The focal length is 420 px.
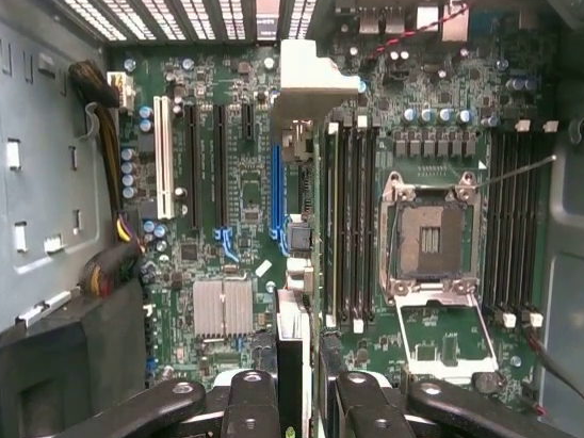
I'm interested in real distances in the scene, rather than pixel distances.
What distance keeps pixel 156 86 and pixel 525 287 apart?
1.044 feet

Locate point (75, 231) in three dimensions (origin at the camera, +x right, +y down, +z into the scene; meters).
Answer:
(-0.132, 0.008, 0.248)

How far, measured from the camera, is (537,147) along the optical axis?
32.1cm

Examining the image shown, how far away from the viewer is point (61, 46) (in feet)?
0.760

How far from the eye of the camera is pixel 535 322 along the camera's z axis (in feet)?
1.043

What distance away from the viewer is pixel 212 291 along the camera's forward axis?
31.4 centimetres

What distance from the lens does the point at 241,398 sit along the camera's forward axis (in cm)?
9.8

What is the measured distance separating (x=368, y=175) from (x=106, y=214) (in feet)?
0.632

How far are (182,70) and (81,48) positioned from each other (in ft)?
0.226

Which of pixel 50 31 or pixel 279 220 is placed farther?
pixel 279 220

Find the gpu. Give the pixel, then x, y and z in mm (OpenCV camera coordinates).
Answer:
(293, 373), at (0, 49, 132)

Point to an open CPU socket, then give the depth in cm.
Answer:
(432, 241), 32.5 cm

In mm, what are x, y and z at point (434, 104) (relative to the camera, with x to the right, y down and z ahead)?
(105, -84, 315)

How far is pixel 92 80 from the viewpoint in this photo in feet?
0.768

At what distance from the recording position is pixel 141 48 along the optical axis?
297mm

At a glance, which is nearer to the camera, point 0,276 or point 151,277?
point 0,276

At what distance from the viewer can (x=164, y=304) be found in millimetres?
318

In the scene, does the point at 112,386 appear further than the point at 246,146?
No

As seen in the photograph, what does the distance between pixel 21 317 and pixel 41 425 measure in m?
0.052
